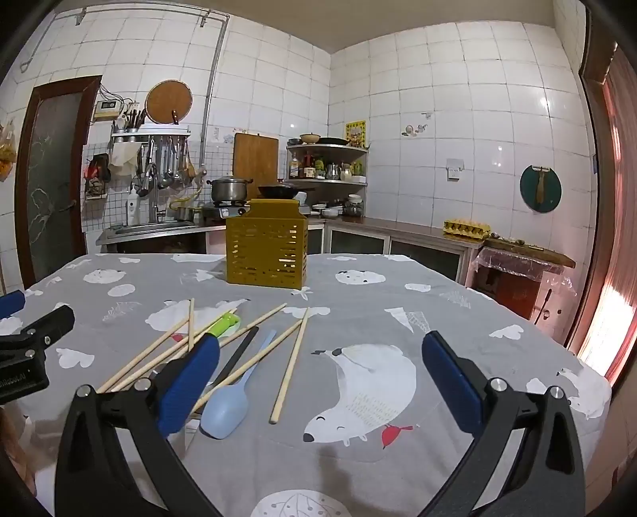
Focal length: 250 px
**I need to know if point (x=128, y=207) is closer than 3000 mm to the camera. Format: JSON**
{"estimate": true}

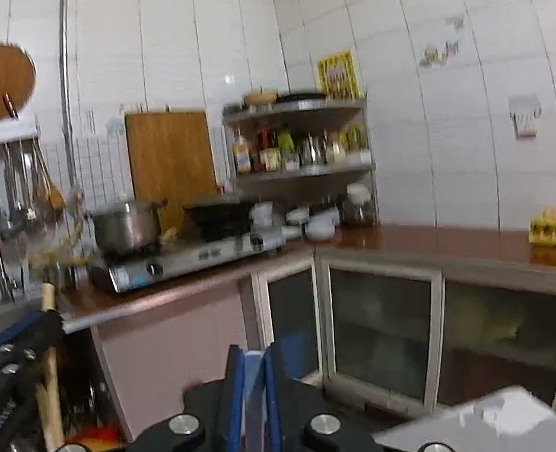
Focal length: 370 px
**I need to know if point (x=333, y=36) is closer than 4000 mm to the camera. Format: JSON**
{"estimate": true}

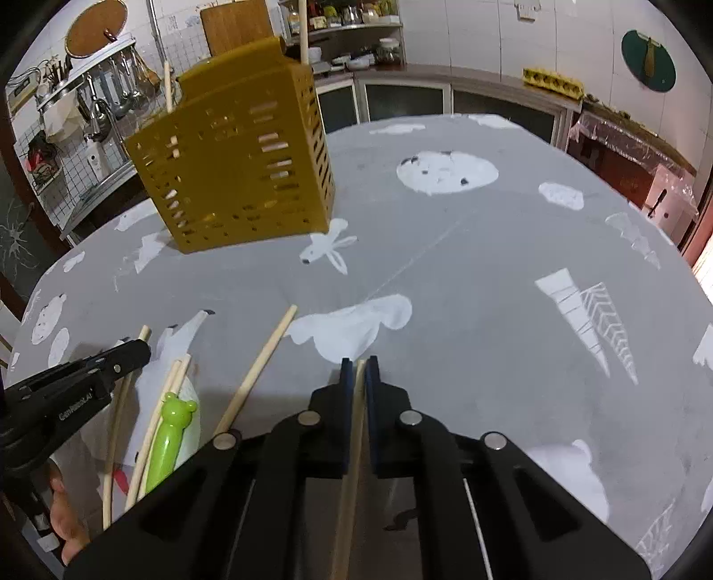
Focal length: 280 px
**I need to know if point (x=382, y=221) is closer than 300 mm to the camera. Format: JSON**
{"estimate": true}

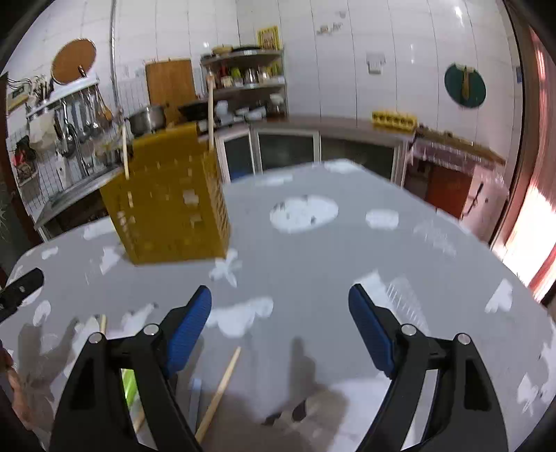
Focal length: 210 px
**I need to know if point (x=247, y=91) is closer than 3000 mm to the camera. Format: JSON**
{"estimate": true}

